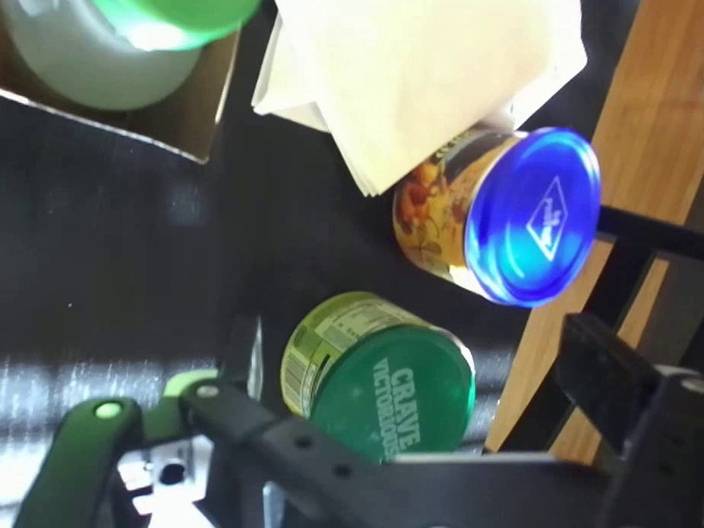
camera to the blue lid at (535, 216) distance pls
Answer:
27.6 cm
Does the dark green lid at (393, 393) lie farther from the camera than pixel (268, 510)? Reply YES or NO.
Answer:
YES
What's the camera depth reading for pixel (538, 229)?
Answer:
28.0 cm
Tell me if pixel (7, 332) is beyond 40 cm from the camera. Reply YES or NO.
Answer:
NO
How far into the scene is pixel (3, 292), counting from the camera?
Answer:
22.1 cm
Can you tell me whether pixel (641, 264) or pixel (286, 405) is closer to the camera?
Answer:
pixel (286, 405)
